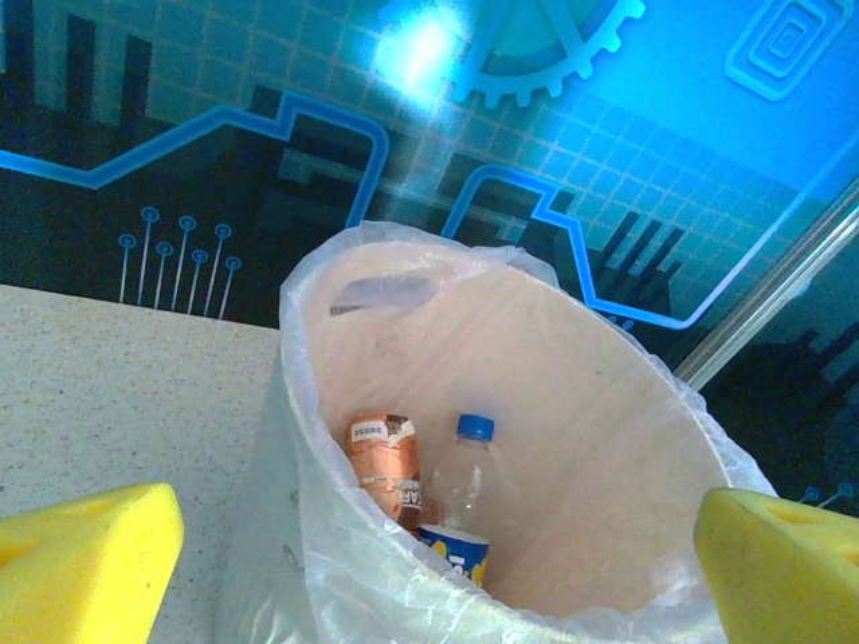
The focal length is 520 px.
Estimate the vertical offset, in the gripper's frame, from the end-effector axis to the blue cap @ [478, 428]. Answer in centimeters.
Move the gripper 20.0 centimeters down.

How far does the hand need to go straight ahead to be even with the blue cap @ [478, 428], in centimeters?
27.5 centimeters in the pointing direction.

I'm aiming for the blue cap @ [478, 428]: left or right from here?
I'd say right.

